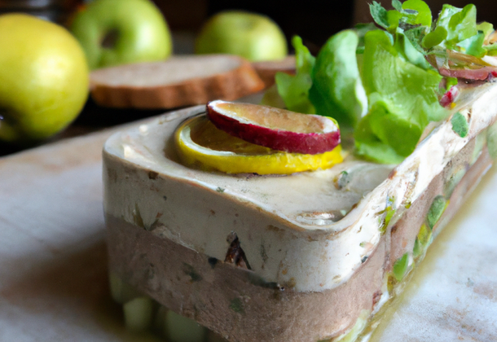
**Question:** From the camera's point of view, which is nearer: pixel 274,250 or the sliced bread at 174,82? Answer in a sentence.
**Answer:** Of pixel 274,250 and the sliced bread at 174,82, the camera is closer to pixel 274,250.

**Question:** Of the lettuce leaf at 394,102 and pixel 349,226, which has the smaller depth? Answer in a sentence.
**Answer:** The lettuce leaf at 394,102 and pixel 349,226 differ in depth, and the closer of them is pixel 349,226.

**Question:** Quick one: depth of pixel 298,288 in centimeters? Roughly is fine. Answer in a sentence.
**Answer:** The distance from the camera to pixel 298,288 comes out to 23 cm.

**Question:** depth check: the red-skinned apple slice at 275,127 vs the green apple at 242,36, which is farther
Answer in a sentence.
**Answer:** Of the pair the red-skinned apple slice at 275,127 and the green apple at 242,36, the one farther out is the green apple.

**Question:** How much distance separates the camera from the lemon slice at 241,151 in centimeters? Roughly is fine. Answer in a sentence.
**Answer:** Judging by eye, the lemon slice at 241,151 is 25 cm from the camera.

**Question:** Find the distance between pixel 432,120 and the camera. Give it in centimeters. Roughly is fine. Answer in a sentence.
**Answer:** From the viewpoint of this photo, pixel 432,120 is 27 cm away.

